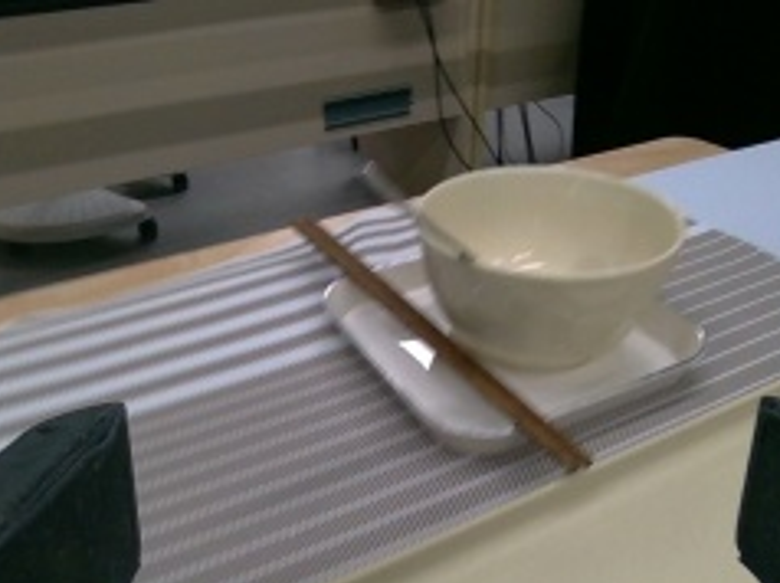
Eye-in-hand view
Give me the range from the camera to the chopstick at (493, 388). Approx. 29.8 centimeters.
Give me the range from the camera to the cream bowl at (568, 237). Approx. 37.5 centimeters.
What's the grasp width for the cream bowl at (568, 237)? Approx. 10.0 centimeters.
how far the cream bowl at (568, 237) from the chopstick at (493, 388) Approx. 12.4 centimeters.
